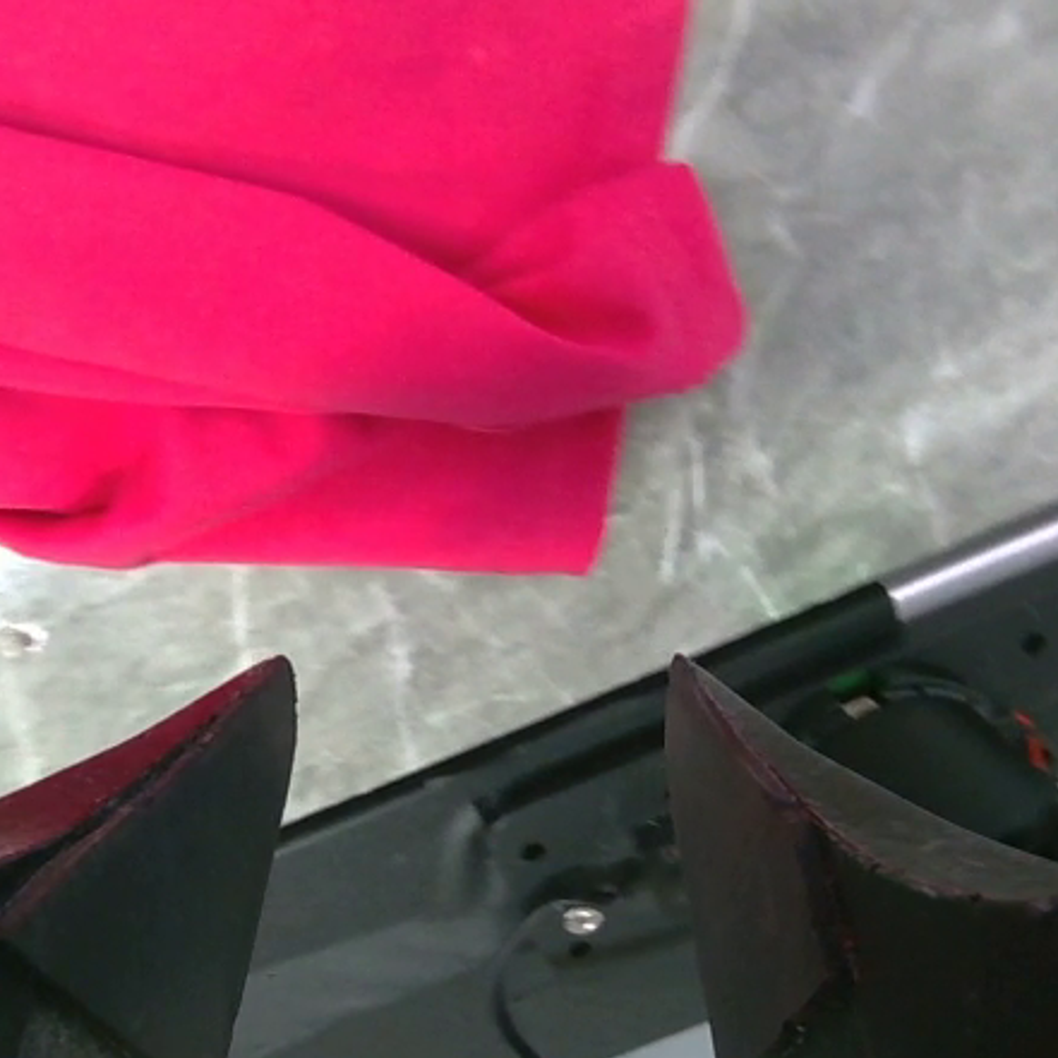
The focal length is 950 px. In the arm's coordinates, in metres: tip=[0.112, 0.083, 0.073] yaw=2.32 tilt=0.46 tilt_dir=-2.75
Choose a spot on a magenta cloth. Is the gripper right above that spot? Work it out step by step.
Magenta cloth: at (116, 281)
Going straight down, the gripper lands at: (440, 529)
Gap right in the picture ≈ -0.058 m
Gap up in the picture ≈ 0.055 m
Picture right, in the arm's axes = (cos(yaw), sin(yaw)) = (cos(2.32), sin(2.32)) = (-0.681, 0.732)
Picture up, in the arm's axes = (-sin(yaw), cos(yaw)) = (-0.732, -0.681)
Move = gap right × picture right + gap up × picture up = -0.058 × (-0.681, 0.732) + 0.055 × (-0.732, -0.681) = (-0.001, -0.080) m
Goal = tip + move = (0.112, 0.083) + (-0.001, -0.080) = (0.111, 0.003) m
Length of the move = √((-0.001)² + (-0.080)²) = 0.080 m
Lined up (within 0.02 m)? 0.080 ≥ 0.02, so no
